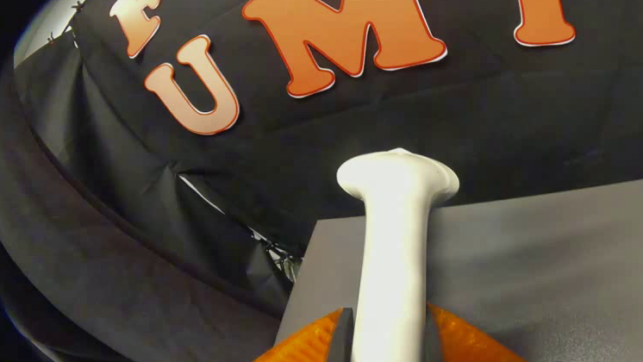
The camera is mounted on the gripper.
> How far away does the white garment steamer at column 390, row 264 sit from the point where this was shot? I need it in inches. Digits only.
5.3
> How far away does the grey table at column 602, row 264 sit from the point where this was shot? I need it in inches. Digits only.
4.3
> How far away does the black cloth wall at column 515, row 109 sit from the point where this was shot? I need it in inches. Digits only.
23.4
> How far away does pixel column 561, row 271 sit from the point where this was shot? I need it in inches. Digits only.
5.0
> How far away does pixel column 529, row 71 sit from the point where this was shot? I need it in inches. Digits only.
20.2
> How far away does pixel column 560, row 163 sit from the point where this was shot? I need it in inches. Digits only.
25.0
